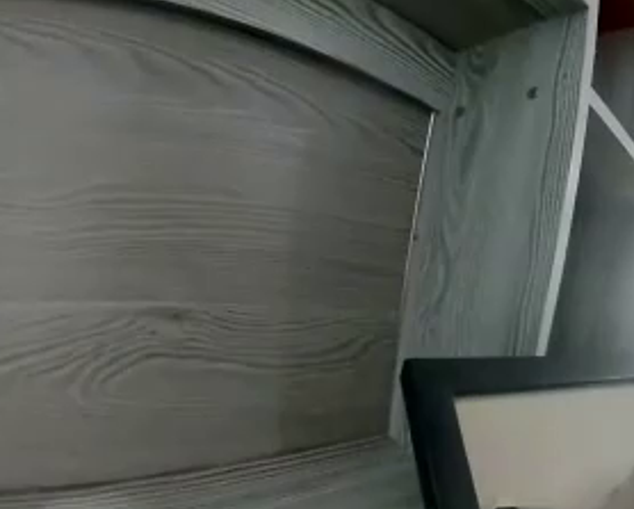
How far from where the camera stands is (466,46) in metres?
0.250

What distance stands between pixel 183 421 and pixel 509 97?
0.977 feet

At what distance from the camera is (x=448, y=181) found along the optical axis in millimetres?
247

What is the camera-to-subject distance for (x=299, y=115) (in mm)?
240

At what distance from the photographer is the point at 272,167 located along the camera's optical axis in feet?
0.777

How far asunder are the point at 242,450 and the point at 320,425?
60 mm

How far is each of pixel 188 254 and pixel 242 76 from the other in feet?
0.366

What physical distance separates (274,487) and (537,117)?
0.936 ft

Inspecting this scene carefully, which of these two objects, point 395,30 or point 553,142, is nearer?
point 553,142

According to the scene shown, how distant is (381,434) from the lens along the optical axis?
26.8 cm

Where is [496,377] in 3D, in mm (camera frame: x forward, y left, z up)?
(105, -62, -43)

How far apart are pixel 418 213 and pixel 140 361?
21.9cm

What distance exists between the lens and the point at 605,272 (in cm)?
31.3

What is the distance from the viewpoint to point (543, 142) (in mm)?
173

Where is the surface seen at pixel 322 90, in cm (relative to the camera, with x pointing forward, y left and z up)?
(24.4, 0.1, 11.2)

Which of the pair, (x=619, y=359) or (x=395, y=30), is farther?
(x=395, y=30)

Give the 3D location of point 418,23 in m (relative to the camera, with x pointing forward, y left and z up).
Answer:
(0.243, -0.061, 0.177)

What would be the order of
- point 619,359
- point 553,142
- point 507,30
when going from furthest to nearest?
1. point 507,30
2. point 553,142
3. point 619,359

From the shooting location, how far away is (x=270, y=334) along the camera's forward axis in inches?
9.40

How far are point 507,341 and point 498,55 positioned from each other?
0.671 ft

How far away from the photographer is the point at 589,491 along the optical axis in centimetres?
7.8

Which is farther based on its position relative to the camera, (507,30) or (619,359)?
(507,30)

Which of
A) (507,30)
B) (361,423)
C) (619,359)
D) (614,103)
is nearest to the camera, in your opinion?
(619,359)
